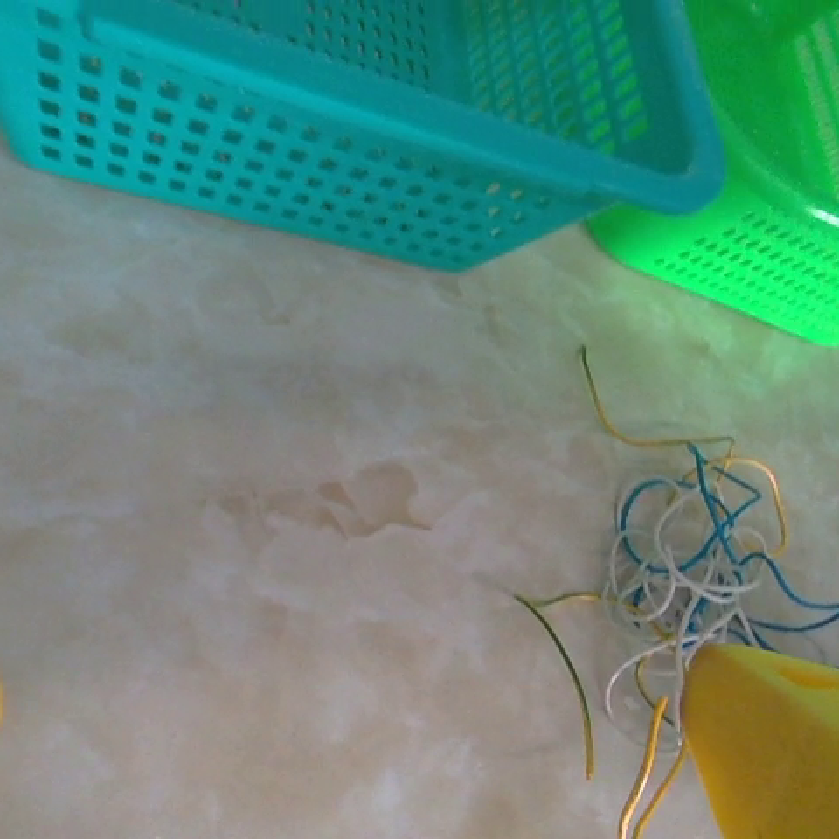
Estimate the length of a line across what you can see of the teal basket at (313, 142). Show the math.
Real size ≈ 23.8 cm
Opposite edges: (6, 135), (719, 135)
Apparent size = 719 − 6 = 713 px
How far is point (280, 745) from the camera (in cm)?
20.8
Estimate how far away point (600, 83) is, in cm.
26.6
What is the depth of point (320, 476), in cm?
24.7
